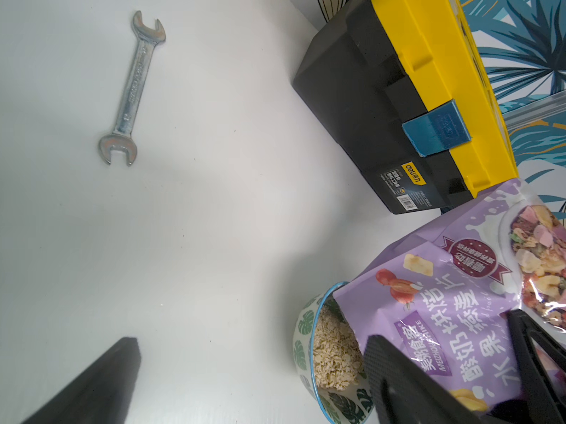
- If a perception system reported the lilac pouch's side relative to the gripper in the camera view with left and right swapped by a bug, which side would it report, right or left?
- left
- Hit the lilac pouch sideways toward the farthest side edge of the frame. Which way is that, left or right?
- left
